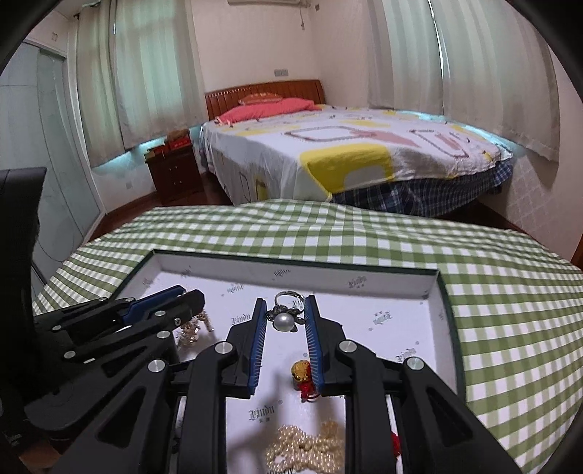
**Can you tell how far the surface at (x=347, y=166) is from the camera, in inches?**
15.6 inches

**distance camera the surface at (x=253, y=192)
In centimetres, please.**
66.6 centimetres

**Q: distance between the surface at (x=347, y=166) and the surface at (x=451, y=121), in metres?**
1.384 metres

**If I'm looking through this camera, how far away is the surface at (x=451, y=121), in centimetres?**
100.3 centimetres

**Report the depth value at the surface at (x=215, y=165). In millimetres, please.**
1368 millimetres

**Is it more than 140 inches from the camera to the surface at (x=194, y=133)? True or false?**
false

